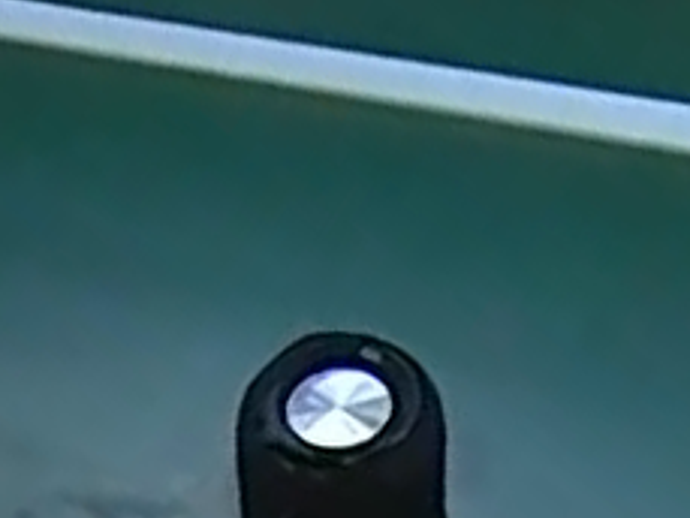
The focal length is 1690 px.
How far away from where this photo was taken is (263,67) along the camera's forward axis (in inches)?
45.60

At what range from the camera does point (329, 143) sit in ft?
4.211

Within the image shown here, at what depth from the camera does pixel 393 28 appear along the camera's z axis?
1.607 metres

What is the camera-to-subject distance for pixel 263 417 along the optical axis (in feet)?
1.757

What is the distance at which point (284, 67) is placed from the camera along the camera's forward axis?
3.807ft

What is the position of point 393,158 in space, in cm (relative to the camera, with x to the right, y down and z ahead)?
(3.4, -7.3, 121.7)

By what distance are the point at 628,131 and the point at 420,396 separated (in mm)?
627

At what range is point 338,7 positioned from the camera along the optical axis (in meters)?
1.603

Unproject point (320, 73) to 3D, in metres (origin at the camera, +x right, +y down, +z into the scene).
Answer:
(-0.017, -0.128, 1.160)

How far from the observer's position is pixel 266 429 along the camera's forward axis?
0.533 metres

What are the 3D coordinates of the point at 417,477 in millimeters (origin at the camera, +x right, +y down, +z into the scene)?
(22, 68, 531)

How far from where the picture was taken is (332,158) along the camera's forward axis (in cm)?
129.2

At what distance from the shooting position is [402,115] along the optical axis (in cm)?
119.7
